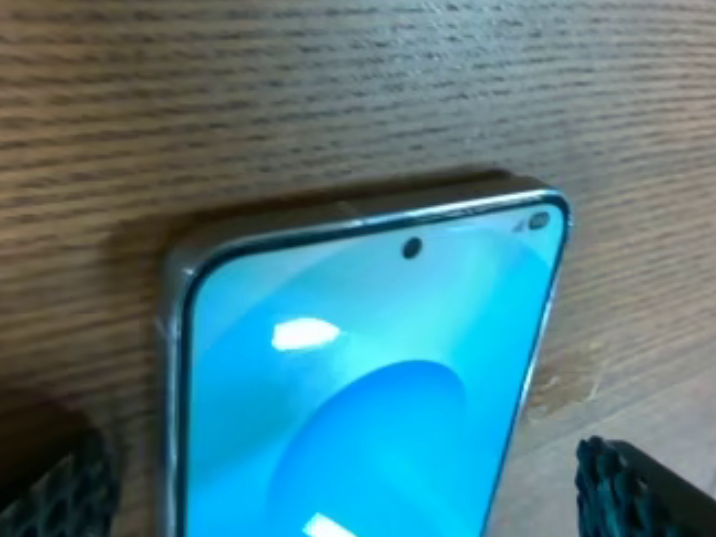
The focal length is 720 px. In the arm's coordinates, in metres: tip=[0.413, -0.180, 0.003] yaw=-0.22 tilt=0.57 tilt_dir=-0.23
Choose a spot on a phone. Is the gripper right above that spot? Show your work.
Phone: at (359, 308)
Spot straight below the gripper: (301, 418)
Gap right in the picture ≈ 0.009 m
Gap up in the picture ≈ 0.015 m
Picture right, in the arm's axes = (cos(yaw), sin(yaw)) = (cos(-0.22), sin(-0.22)) = (0.976, -0.218)
Picture up, in the arm's axes = (-sin(yaw), cos(yaw)) = (0.218, 0.976)
Move = gap right × picture right + gap up × picture up = 0.009 × (0.976, -0.218) + 0.015 × (0.218, 0.976) = (0.012, 0.013) m
Goal = tip + move = (0.413, -0.180) + (0.012, 0.013) = (0.425, -0.167) m
Distance to move = √(0.012² + 0.013²) = 0.018 m
Lined up (within 0.02 m)? 0.018 < 0.02, so yes
